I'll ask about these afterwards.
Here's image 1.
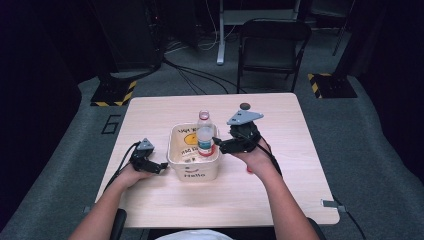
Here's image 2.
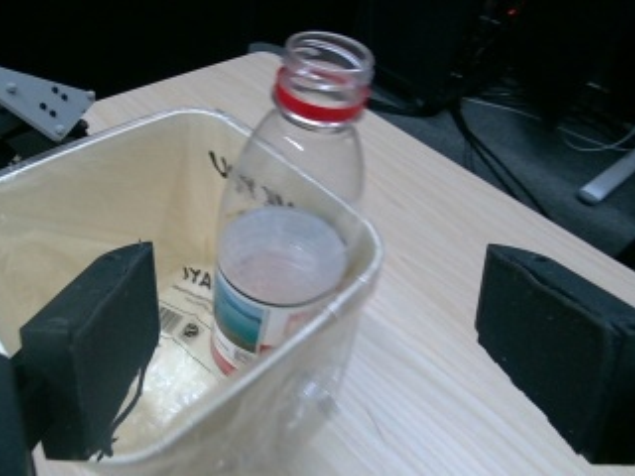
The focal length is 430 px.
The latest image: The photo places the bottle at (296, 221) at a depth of 6.5 inches.
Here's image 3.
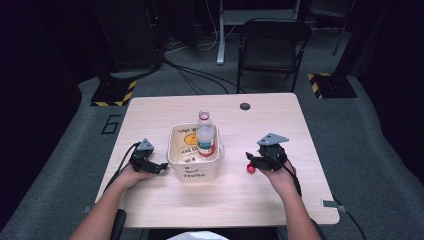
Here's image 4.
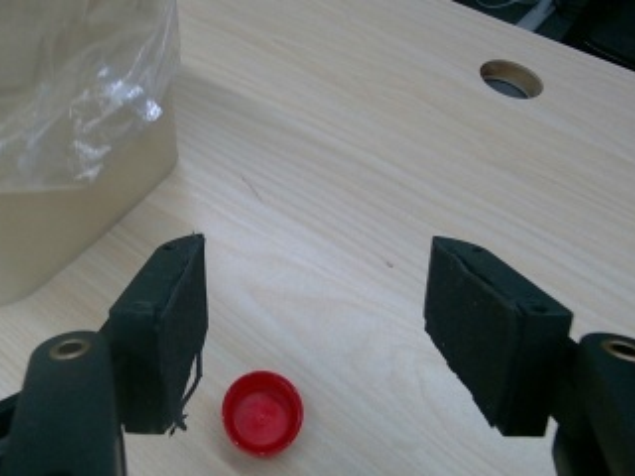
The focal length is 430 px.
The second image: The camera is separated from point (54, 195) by 8.7 inches.
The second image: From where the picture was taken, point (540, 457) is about 11.8 inches away.
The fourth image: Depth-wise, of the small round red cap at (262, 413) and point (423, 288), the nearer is the small round red cap at (262, 413).
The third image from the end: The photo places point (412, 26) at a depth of 64.7 inches.
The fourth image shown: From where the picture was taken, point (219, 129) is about 10.8 inches away.
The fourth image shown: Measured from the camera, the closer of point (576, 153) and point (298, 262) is point (298, 262).
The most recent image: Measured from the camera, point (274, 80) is 12.3 inches away.
